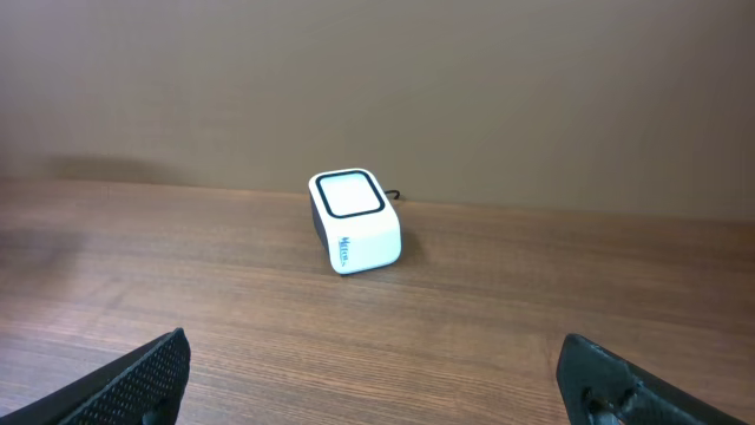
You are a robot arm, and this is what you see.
The white box-shaped scanner is located 13.9 inches from the end effector's fingertips.
